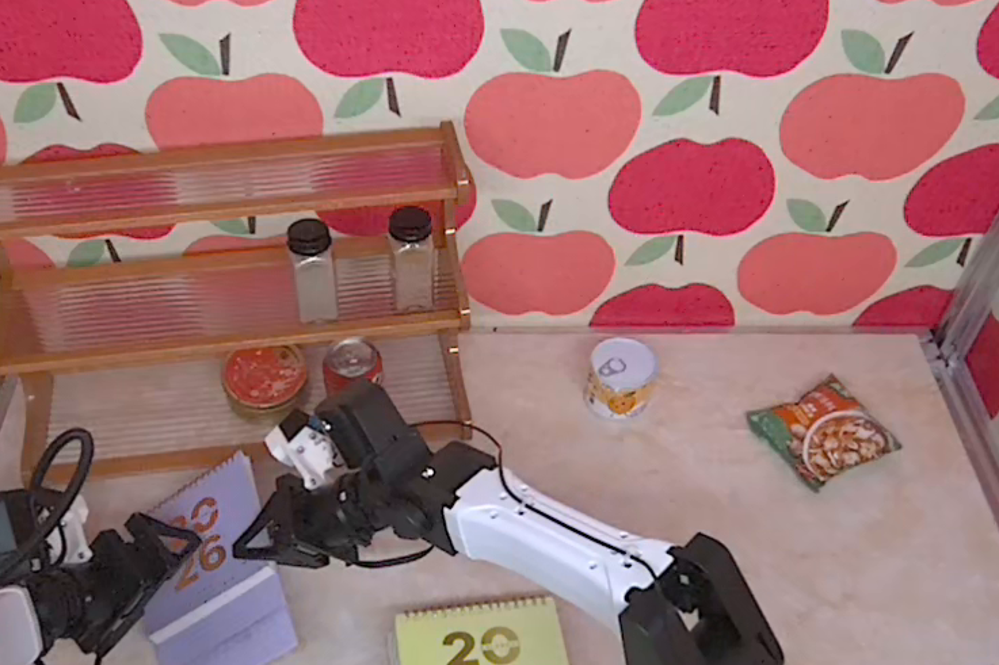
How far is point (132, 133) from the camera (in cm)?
105.4
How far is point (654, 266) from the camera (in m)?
1.193
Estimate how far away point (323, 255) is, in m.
0.968
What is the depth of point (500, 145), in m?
1.075
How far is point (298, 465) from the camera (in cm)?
90.8
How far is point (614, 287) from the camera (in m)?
1.220
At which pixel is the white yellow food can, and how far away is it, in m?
(621, 369), 1.113 m
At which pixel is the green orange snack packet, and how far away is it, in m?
(820, 435), 1.093 m
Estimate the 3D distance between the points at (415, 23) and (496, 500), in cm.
51.1
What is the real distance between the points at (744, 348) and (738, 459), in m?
0.178
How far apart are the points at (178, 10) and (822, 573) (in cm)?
84.6
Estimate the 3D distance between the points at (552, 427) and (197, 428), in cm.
40.7
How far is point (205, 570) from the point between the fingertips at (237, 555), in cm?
4.0
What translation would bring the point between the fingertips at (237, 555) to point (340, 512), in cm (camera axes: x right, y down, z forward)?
10.4, -4.8, -7.7
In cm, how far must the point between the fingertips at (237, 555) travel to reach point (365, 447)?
20.0
